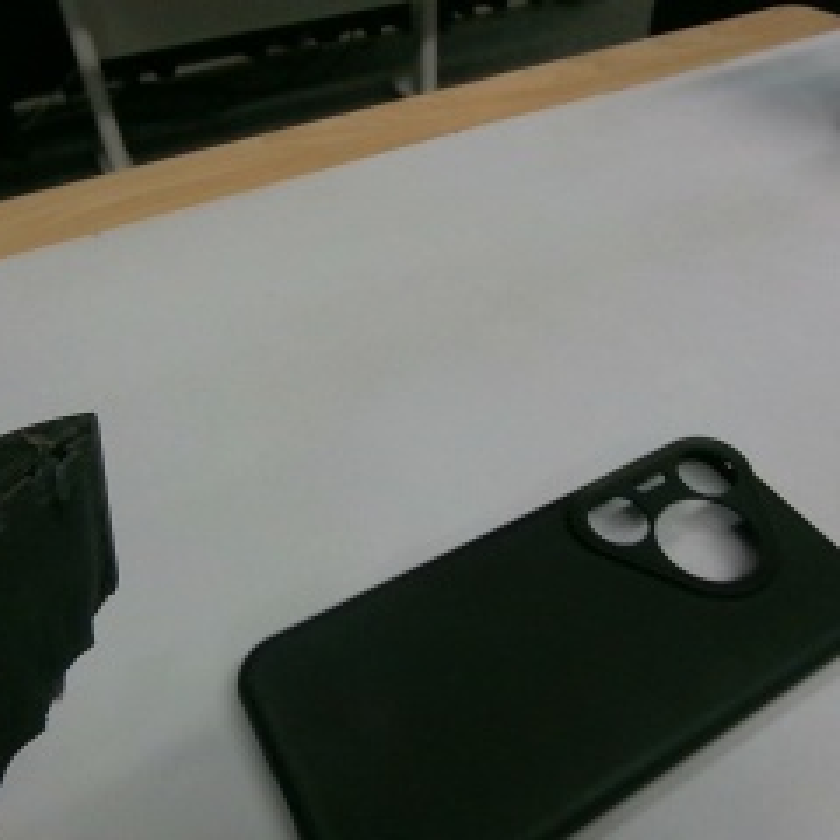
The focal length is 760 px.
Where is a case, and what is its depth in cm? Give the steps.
Location: (547, 677)
Edges: (494, 533), (623, 797)
Span in pixels = √((623 − 494)² + (797 − 533)²) = 294 px
Physical span ≈ 7.4 cm
Distance = focal length × physical span ÷ span in pixels = 760 × 7.4 ÷ 294 = 19.1 cm
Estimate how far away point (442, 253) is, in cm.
33.5
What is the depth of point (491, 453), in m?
0.25
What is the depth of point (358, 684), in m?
0.19
